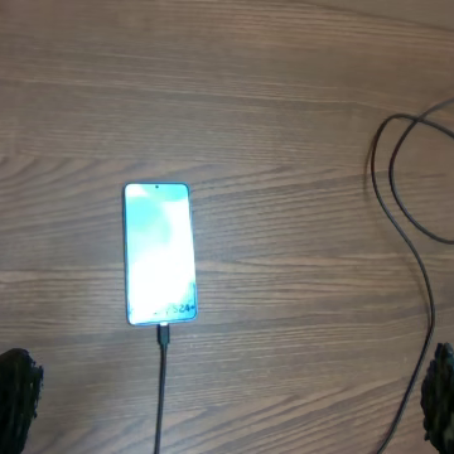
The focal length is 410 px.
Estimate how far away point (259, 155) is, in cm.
53.2
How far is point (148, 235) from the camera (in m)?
0.459
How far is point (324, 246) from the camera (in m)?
0.536
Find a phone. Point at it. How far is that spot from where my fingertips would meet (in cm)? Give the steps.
Where the fingertips would meet: at (232, 372), depth ≈ 9.5 cm
Phone: at (158, 232), depth ≈ 46.3 cm
Ahead = object depth − fingertip depth = 46.3 − 9.5 = 36.8 cm
Right of the fingertips ≈ -8.8 cm
Down from the fingertips ≈ -2.8 cm
Distance = √(ahead² + right² + down²) = √(36.8² + (-8.8)² + (-2.8)²) = 37.9 cm
